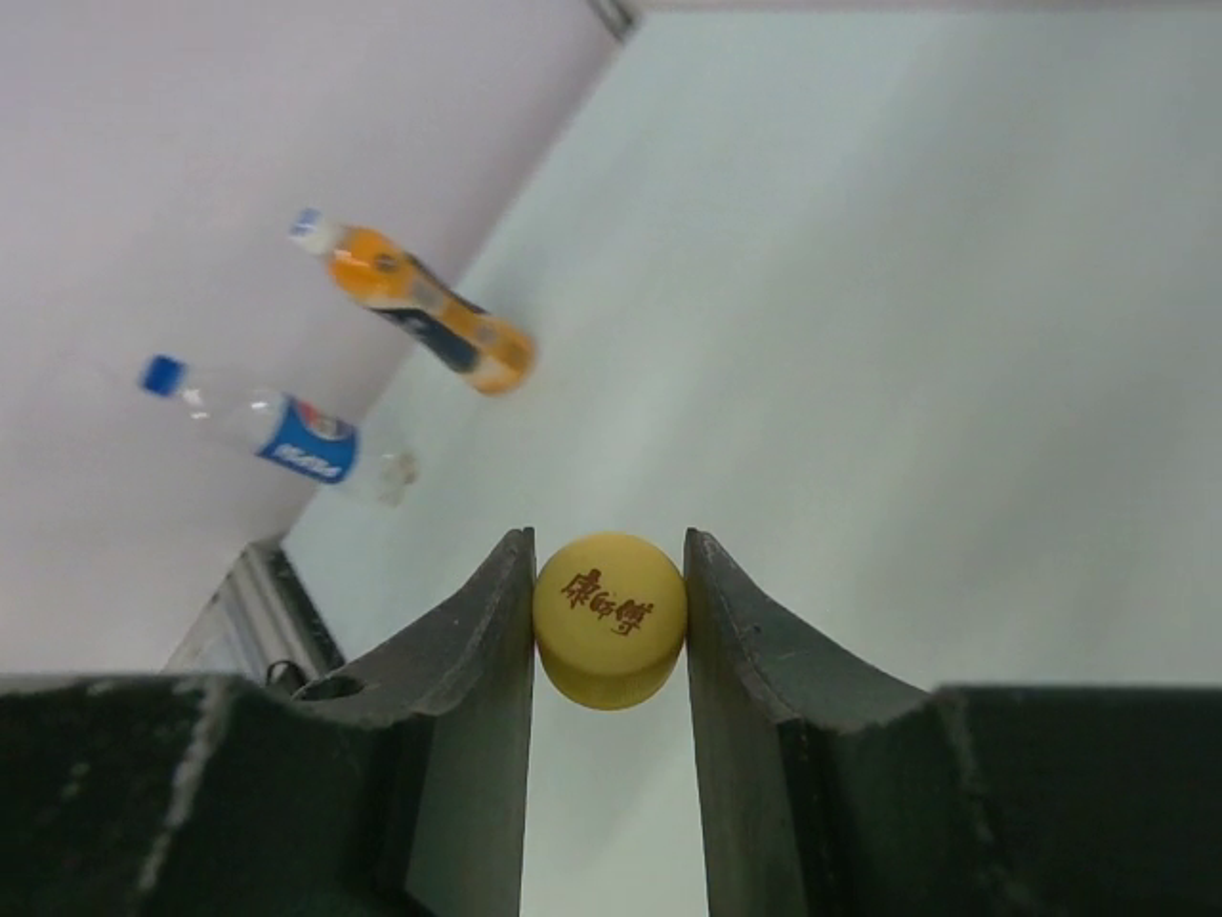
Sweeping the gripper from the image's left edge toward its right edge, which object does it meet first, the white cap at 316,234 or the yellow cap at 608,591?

The white cap

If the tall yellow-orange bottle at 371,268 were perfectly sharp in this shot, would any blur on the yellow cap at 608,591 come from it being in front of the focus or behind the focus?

In front of the focus

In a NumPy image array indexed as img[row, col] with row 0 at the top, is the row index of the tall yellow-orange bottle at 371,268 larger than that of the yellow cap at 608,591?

No

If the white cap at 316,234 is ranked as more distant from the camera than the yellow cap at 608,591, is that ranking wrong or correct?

Correct

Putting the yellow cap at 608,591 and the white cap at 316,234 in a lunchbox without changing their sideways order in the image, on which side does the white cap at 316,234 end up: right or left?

Left

